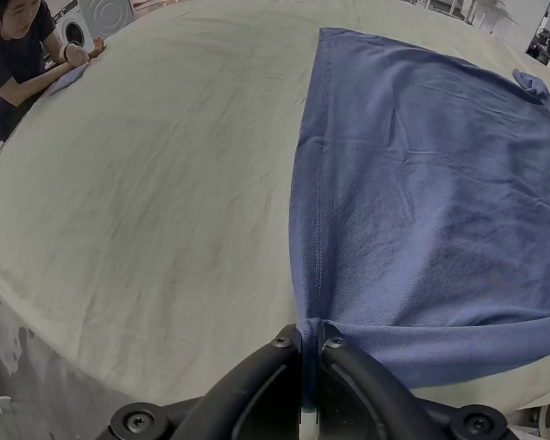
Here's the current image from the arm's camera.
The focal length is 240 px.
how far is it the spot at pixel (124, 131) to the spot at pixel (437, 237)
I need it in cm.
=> 32.0 cm
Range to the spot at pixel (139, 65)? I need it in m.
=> 0.317 m
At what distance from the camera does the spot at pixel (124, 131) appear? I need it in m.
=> 0.227 m
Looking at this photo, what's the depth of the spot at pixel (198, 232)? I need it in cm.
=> 16.6 cm
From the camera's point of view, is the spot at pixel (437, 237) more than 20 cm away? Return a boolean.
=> false
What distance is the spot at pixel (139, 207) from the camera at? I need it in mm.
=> 180 mm
